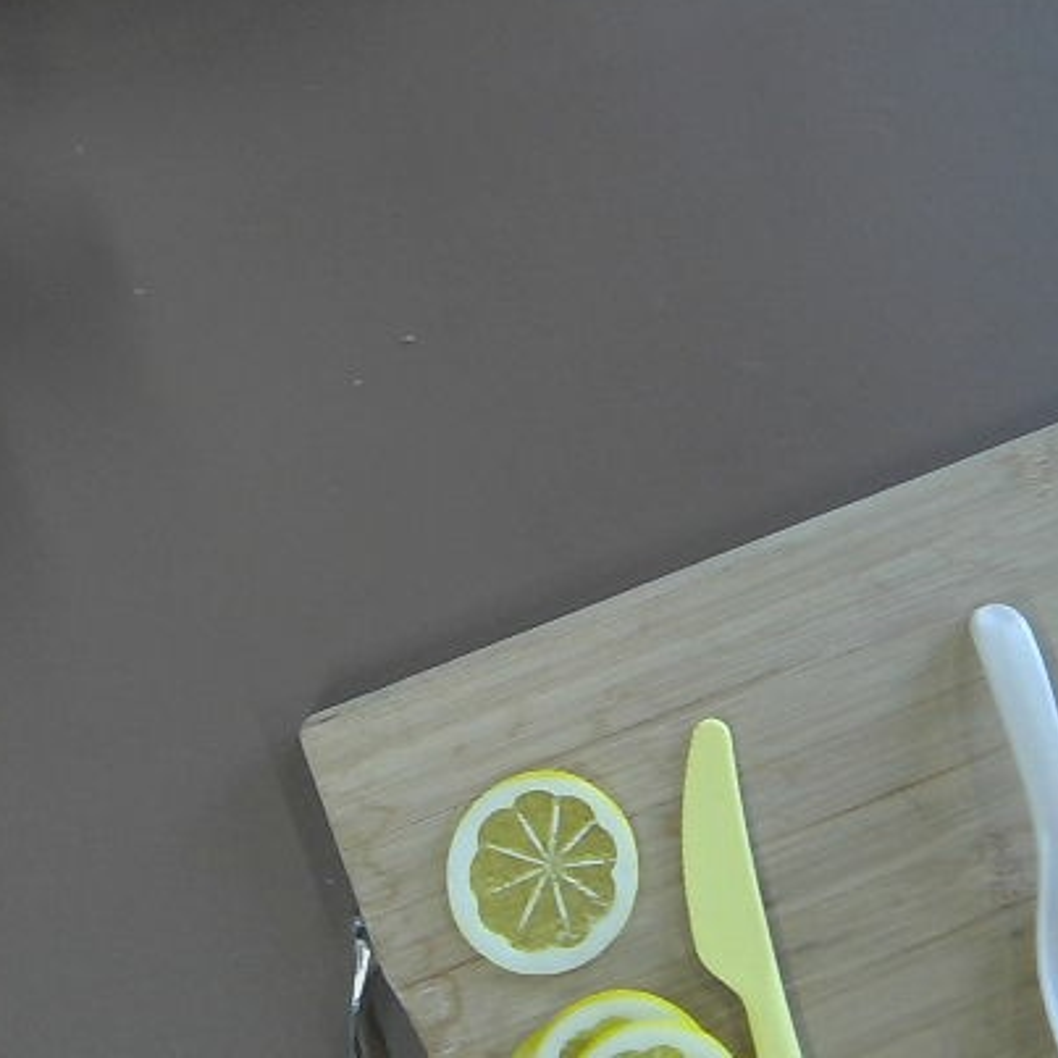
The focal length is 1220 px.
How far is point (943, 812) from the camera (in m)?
0.376
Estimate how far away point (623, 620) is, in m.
0.381
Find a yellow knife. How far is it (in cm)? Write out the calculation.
Position in the image: (725, 901)
Edge pixels: (688, 902), (757, 887)
Span in the image = √((757 - 688)² + (902 - 887)²) = 71 px
True span ≈ 2.1 cm
Distance = focal length × true span / span in the image = 1220 × 2.1 / 71 = 36.1 cm
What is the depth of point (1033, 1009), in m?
0.370
